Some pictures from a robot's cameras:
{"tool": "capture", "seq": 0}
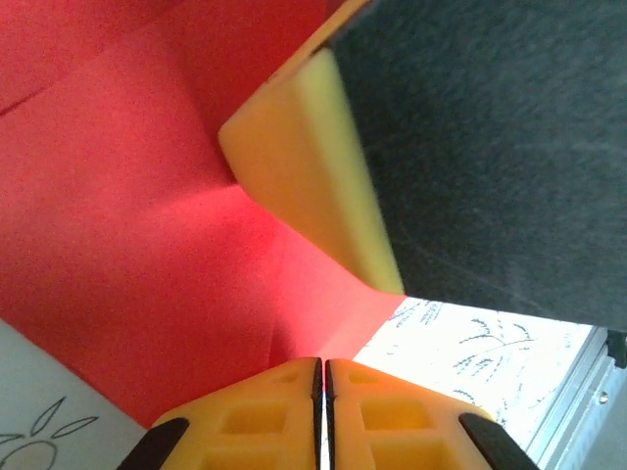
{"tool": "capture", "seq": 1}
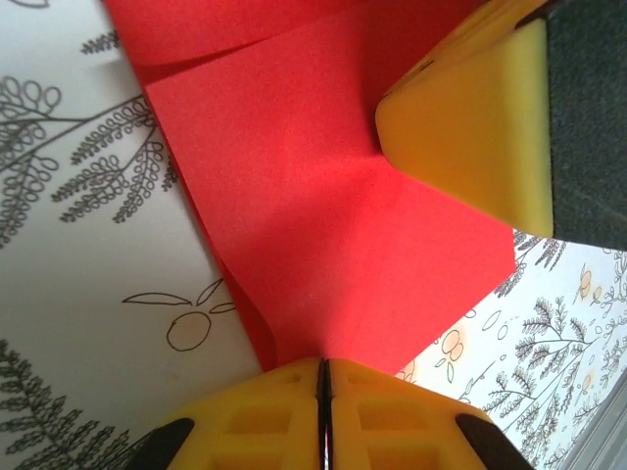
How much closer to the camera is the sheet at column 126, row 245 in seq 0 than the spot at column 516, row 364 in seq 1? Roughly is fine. 88 mm
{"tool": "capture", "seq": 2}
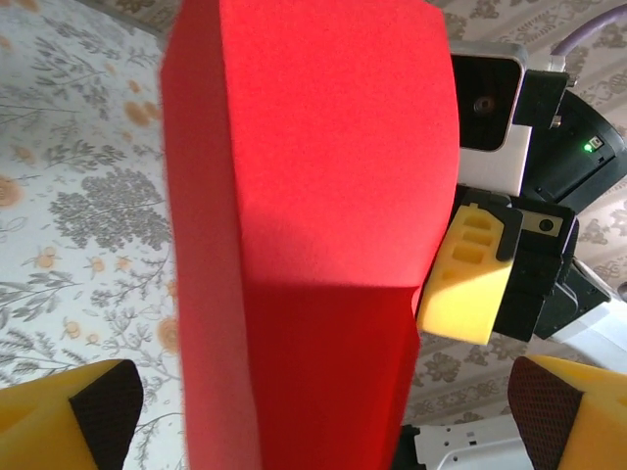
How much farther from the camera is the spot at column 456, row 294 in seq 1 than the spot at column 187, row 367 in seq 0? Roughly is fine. 39 mm
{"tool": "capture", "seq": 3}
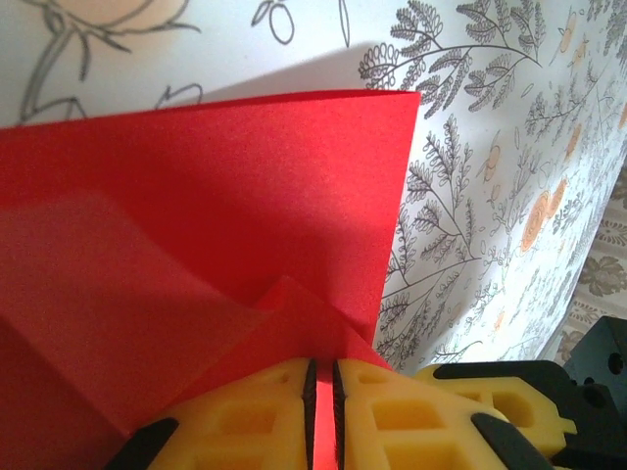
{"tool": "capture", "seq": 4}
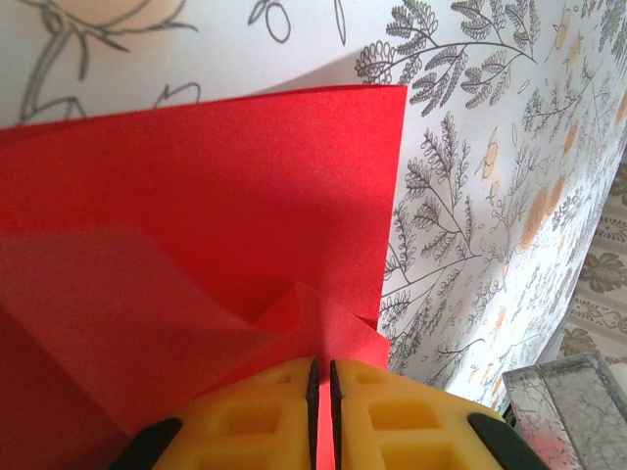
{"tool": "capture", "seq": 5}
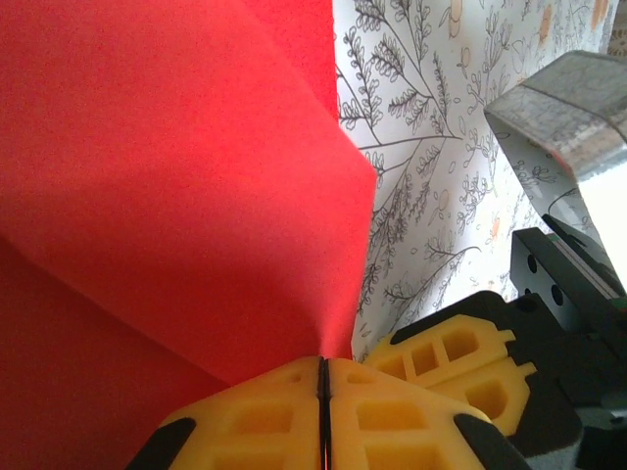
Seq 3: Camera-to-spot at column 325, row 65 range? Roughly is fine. 68 mm
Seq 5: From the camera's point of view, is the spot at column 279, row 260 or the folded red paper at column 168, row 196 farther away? the spot at column 279, row 260
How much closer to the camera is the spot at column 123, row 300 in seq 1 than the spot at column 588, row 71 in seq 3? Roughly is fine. 136 mm
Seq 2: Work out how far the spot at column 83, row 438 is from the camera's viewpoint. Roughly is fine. 73 mm
